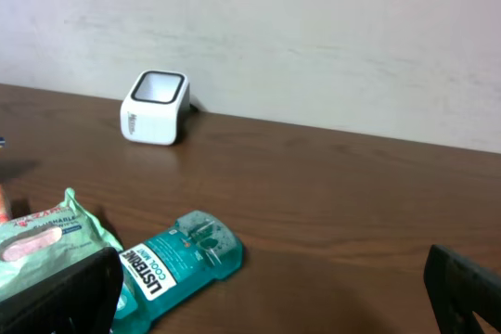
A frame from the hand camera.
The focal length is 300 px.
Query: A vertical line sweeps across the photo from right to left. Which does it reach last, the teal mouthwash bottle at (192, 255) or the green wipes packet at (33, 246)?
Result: The green wipes packet.
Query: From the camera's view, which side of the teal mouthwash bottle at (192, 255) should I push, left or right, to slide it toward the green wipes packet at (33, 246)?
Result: Right.
